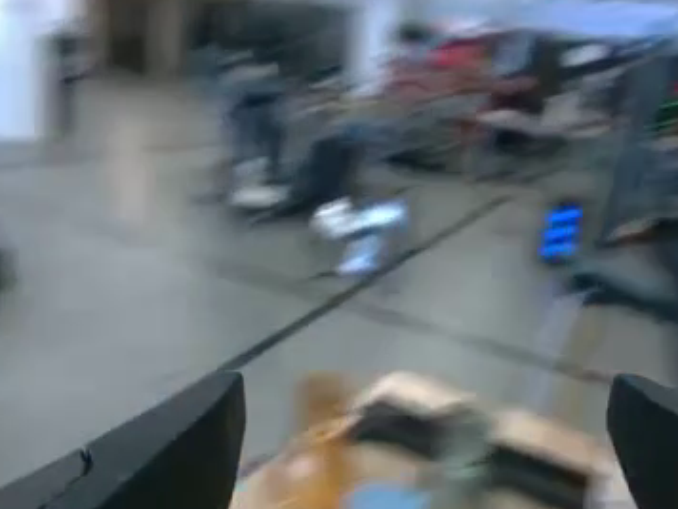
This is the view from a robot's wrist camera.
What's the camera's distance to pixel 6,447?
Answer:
2.004m from the camera.
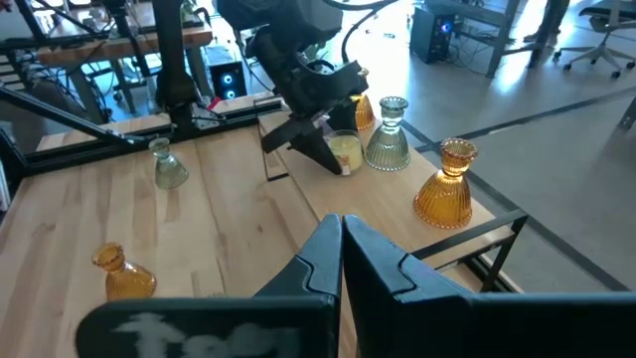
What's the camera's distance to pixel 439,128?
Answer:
2.434m from the camera.
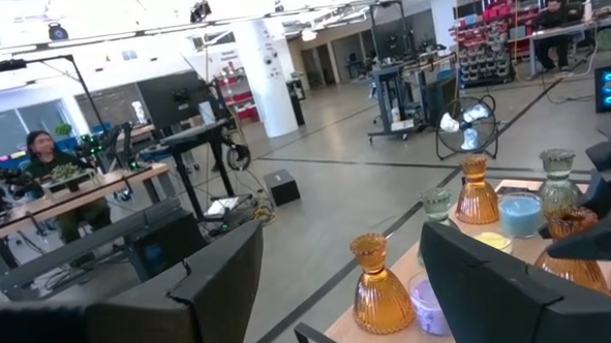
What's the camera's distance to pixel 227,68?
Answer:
4.862m from the camera.
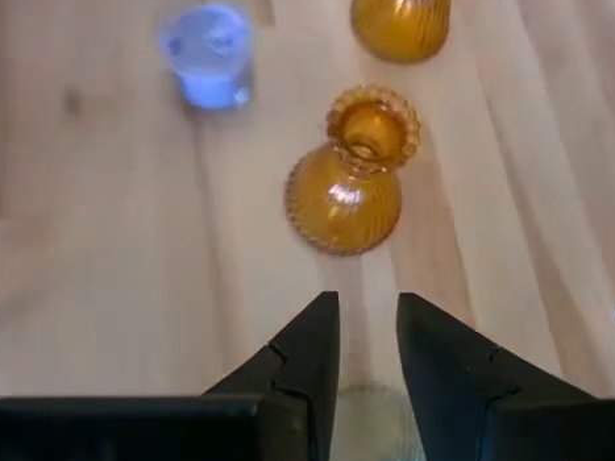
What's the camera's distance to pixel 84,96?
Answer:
0.277m from the camera.
